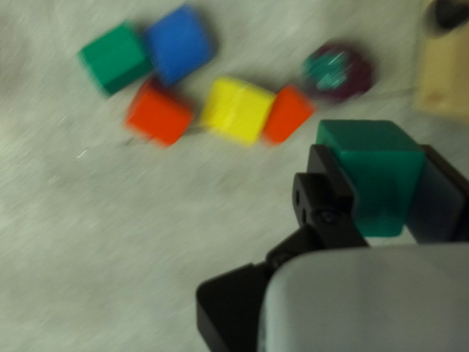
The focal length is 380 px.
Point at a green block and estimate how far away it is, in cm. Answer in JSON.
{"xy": [370, 154], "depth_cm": 14.2}
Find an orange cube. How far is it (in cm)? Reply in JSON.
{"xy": [287, 113], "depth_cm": 31.0}
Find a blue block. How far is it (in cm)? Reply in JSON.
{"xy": [178, 43], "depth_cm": 27.3}
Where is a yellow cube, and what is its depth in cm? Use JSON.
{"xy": [237, 110], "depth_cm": 29.6}
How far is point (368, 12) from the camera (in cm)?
33.4
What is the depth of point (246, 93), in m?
0.294
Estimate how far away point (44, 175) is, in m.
0.312
